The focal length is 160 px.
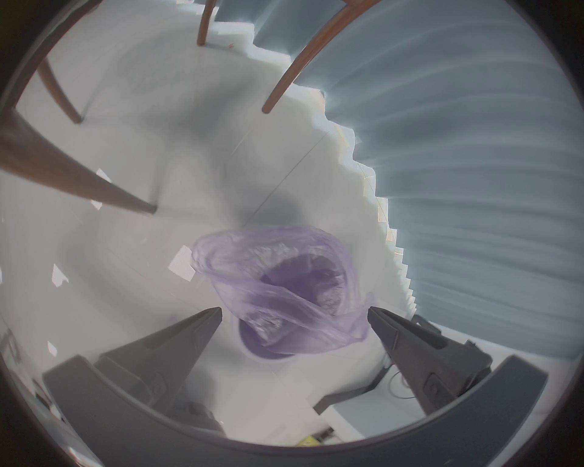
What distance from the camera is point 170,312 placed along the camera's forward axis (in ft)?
1.115

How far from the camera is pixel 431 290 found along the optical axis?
94.4 centimetres

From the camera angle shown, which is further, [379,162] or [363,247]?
[363,247]

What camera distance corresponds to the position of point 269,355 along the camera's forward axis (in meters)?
0.243

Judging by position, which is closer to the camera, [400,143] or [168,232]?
[168,232]

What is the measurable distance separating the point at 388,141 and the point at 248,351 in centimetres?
68.3

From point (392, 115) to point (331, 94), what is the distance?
0.226 m

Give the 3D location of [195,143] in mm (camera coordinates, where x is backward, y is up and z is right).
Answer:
(-329, 230, -245)

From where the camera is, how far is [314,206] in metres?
0.545

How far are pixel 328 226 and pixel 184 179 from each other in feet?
1.614

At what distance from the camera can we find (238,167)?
1.306 feet

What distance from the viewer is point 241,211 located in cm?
41.8

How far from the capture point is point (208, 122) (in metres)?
0.334

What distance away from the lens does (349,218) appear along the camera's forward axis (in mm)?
652

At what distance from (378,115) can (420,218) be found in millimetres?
502

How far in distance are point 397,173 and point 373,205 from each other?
20.9 cm

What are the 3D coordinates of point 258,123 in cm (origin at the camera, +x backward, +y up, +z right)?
(-40.5, 32.7, -9.9)

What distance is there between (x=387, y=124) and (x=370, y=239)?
52.8 cm

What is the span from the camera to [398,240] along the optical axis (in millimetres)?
833

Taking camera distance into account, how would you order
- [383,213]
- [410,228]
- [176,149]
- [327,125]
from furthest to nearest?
[383,213] > [410,228] > [327,125] > [176,149]

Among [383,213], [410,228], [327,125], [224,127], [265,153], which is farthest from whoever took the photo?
[383,213]

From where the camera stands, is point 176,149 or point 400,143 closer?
point 176,149

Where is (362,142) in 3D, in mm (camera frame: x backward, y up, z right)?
(-530, 358, 277)
